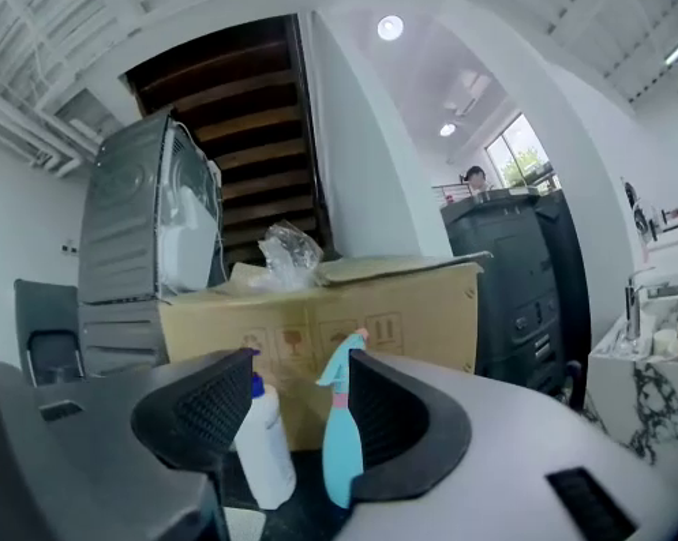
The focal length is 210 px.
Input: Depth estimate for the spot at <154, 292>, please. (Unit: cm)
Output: 51.2 centimeters
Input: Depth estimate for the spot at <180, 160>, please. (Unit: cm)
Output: 65.9 centimeters
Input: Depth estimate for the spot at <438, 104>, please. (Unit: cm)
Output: 175.6 centimeters
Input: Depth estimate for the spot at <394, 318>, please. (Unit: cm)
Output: 27.4 centimeters
